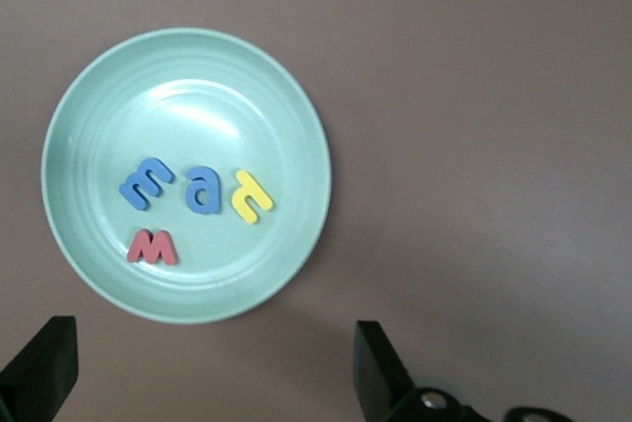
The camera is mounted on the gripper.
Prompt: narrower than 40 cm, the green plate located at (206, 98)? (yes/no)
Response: Yes

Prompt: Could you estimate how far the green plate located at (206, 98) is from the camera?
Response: About 13.4 in

